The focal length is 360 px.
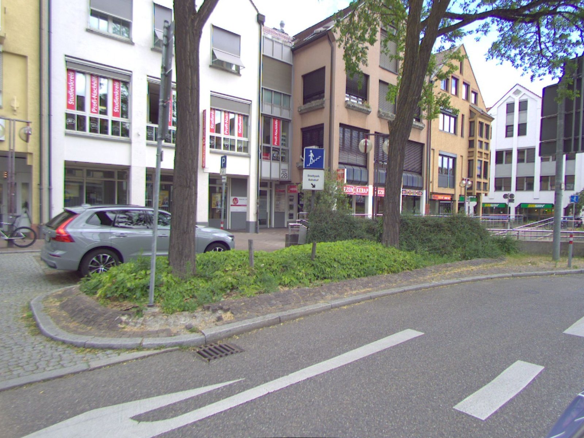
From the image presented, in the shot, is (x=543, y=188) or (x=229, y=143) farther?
(x=543, y=188)

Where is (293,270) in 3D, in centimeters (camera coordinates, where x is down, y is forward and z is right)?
(96, 705, 4)

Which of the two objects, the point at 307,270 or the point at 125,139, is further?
the point at 125,139

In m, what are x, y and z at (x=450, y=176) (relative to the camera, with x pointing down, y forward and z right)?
(-3.38, 29.75, 13.20)

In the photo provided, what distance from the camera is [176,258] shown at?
6269 mm

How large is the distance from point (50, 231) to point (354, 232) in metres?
8.43

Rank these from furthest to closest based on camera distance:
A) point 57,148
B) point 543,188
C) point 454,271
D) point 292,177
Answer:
point 543,188 → point 292,177 → point 57,148 → point 454,271

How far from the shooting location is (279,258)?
723 centimetres

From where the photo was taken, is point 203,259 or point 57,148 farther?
point 57,148

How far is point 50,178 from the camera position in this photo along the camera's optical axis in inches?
561

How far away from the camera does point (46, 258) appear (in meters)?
7.84

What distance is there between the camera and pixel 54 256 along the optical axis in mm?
7620

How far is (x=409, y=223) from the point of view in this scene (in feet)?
40.8

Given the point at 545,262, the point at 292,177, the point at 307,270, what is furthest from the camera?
the point at 292,177

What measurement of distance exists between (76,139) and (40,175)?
1940mm

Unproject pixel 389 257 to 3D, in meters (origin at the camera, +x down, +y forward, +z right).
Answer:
(0.83, 8.11, 2.19)

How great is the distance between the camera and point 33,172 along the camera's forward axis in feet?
46.0

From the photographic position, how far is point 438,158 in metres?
28.1

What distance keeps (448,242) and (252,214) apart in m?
11.5

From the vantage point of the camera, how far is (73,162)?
53.3 feet

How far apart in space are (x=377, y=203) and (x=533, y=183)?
4469 cm

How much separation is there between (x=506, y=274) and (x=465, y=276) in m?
1.38

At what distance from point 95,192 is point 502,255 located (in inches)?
818
